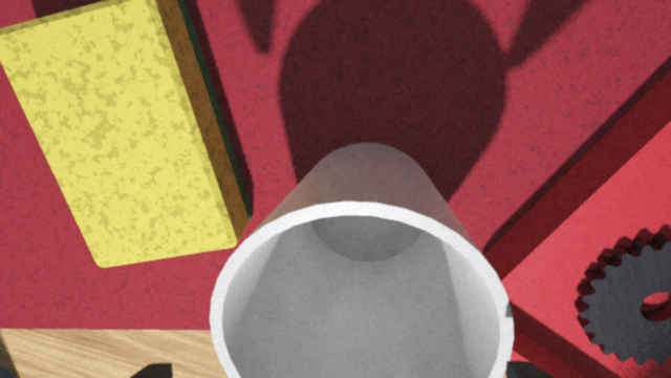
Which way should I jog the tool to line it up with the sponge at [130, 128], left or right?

left

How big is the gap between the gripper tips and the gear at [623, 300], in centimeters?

13.5

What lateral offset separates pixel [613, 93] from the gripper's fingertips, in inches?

3.7 to the right

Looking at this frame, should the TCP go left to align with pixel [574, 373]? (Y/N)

N

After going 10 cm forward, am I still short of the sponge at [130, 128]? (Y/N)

N

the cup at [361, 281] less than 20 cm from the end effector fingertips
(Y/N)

Y

